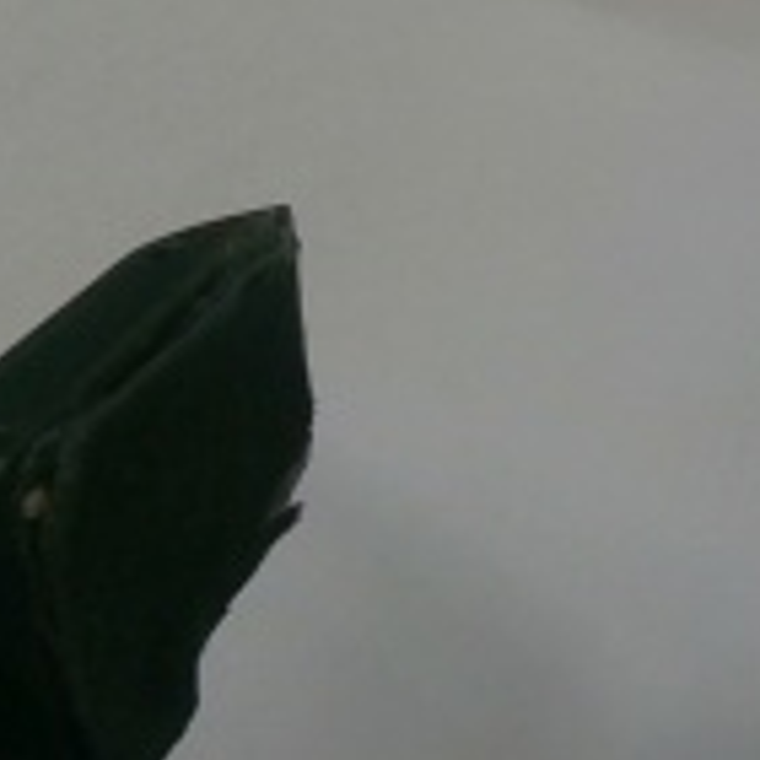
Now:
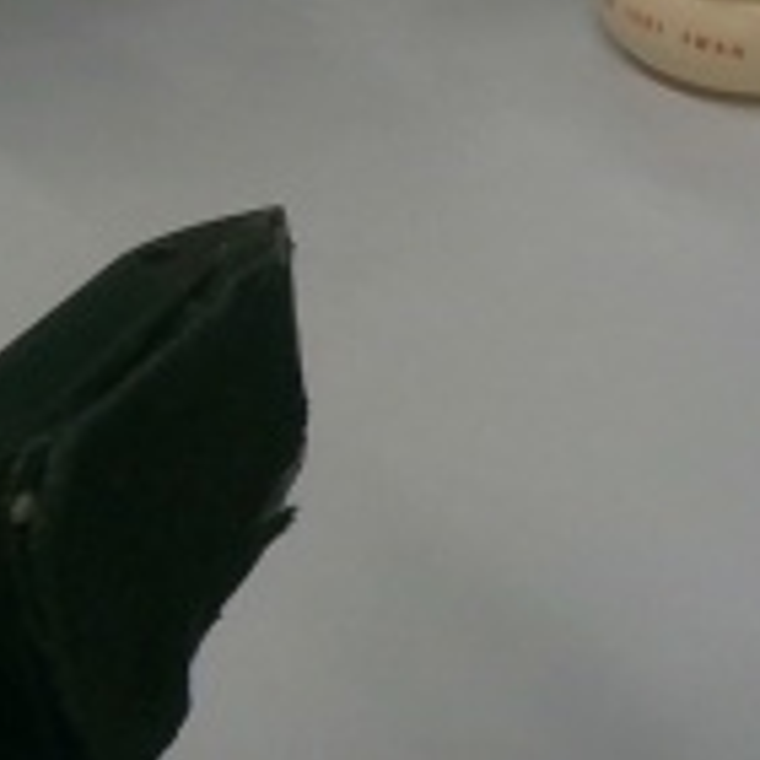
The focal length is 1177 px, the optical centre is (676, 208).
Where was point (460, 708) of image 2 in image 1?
[427, 456]
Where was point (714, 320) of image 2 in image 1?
[658, 124]
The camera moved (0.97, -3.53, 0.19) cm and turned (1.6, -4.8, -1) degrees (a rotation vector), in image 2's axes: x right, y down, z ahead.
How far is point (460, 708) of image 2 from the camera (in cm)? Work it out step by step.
Match in image 1: (427, 456)
Lens distortion: small
Corrected for the turn = (427, 456) rotated by (-1.6, 4.8, 1) degrees = (523, 483)
Disparity in y = 483 - 708 = -225 px
Pixels from centre = 483 - 208 = 275 px
Depth = (focal length · move down - pixels from centre · move ahead) / disparity = (1177 · (-3.53) - 275 · 0.19) / (-225) = (-4154.81 - 52.25) / (-225) = -4207.06 / (-225) = 18.7 cm
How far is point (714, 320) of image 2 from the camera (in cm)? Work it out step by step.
Match in image 1: (658, 124)
Lens distortion: small
Corrected for the turn = (658, 124) rotated by (-1.6, 4.8, 1) degrees = (758, 157)
Disparity in y = 157 - 320 = -163 px
Pixels from centre = 157 - 208 = -51 px
Depth = (focal length · move down - pixels from centre · move ahead) / disparity = (1177 · (-3.53) - (-51) · 0.19) / (-163) = (-4154.81 - (-9.69)) / (-163) = -4145.12 / (-163) = 25.4 cm
